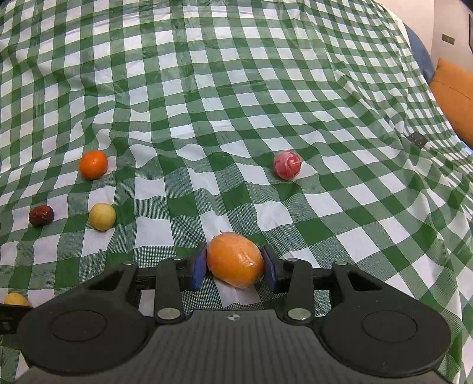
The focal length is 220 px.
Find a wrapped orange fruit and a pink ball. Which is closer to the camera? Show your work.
Wrapped orange fruit: at (235, 260), depth ≈ 11.7 cm
Pink ball: at (287, 164), depth ≈ 22.3 cm
Depths: 11.7 < 22.3
Closer: wrapped orange fruit
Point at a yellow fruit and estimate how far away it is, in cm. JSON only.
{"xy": [102, 216], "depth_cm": 16.1}
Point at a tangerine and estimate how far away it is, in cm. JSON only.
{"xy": [93, 164], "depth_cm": 20.9}
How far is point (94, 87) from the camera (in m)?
0.294
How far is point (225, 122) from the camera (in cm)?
30.9
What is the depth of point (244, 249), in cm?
12.1
